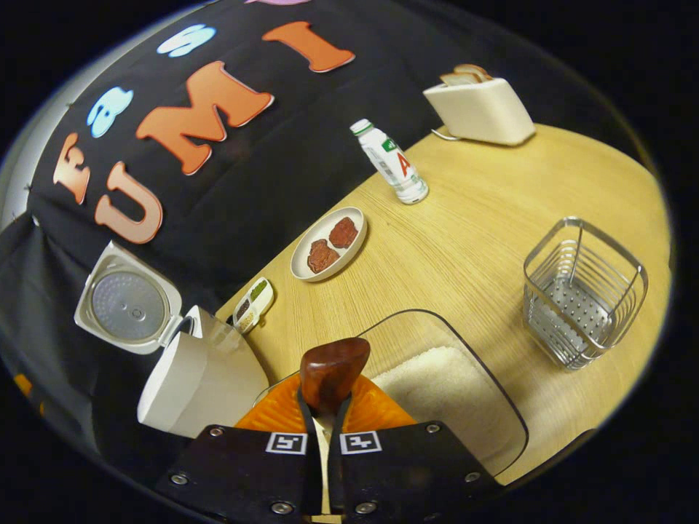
The distance from the camera to the point at x=494, y=388 is 15 centimetres.
Looking through the camera, the point at x=226, y=192 is about 61 centimetres away.
Weighing the point at x=505, y=206 against the point at x=218, y=289 for camera distance, the nearer is the point at x=505, y=206.
In this photo, of the point at x=274, y=225 and the point at x=377, y=253, the one closer to the camera is the point at x=377, y=253.
The point at x=295, y=124 lies at roughly 54 centimetres from the camera.
Taking depth into account, the point at x=226, y=192 and the point at x=218, y=289 are 46 centimetres apart.
The estimated distance from the point at x=274, y=225 to the point at x=295, y=124 is 37 centimetres.
The estimated distance from the point at x=377, y=253 to the point at x=505, y=206 is 23 centimetres.
